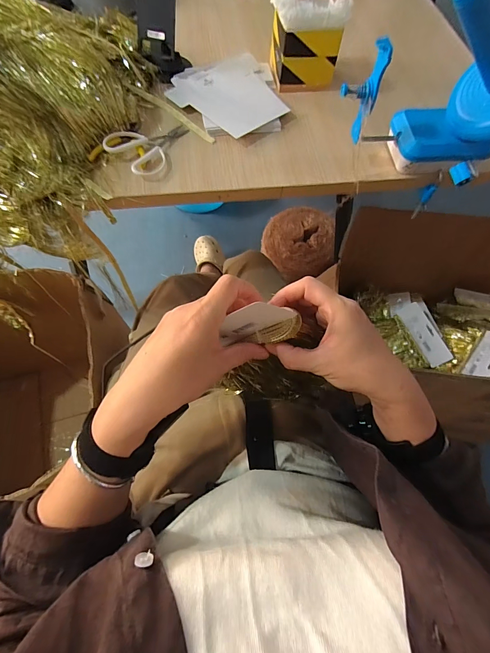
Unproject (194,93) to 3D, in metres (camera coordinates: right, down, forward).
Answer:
(-0.092, -0.426, 0.597)

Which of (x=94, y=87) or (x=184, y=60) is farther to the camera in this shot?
(x=184, y=60)

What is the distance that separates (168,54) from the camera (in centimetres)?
59.2

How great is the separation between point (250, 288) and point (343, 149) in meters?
0.405

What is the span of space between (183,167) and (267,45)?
0.382 meters

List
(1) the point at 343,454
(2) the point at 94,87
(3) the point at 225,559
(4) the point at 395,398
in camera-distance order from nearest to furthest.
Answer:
(3) the point at 225,559 → (4) the point at 395,398 → (1) the point at 343,454 → (2) the point at 94,87

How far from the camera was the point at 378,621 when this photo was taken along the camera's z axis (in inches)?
7.28

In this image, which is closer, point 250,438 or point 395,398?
point 395,398

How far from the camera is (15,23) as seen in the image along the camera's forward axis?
20.17 inches

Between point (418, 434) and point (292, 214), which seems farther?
point (292, 214)

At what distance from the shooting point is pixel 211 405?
426 millimetres

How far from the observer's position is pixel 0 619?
0.243m

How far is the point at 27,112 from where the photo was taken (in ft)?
1.521

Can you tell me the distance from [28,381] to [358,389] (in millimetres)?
1160

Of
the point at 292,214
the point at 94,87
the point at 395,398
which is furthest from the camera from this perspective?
the point at 292,214

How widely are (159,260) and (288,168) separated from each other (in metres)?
0.931

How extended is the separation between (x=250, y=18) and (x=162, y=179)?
517 mm

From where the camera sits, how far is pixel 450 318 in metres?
0.917

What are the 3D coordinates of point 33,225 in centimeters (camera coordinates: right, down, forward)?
(-30.7, -14.7, 47.4)

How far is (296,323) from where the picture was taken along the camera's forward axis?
11.61 inches

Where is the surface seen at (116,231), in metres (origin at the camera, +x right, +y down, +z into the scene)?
(-0.494, -0.367, 1.259)

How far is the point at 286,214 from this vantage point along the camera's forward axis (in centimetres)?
127.4

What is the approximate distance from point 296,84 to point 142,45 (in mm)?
287
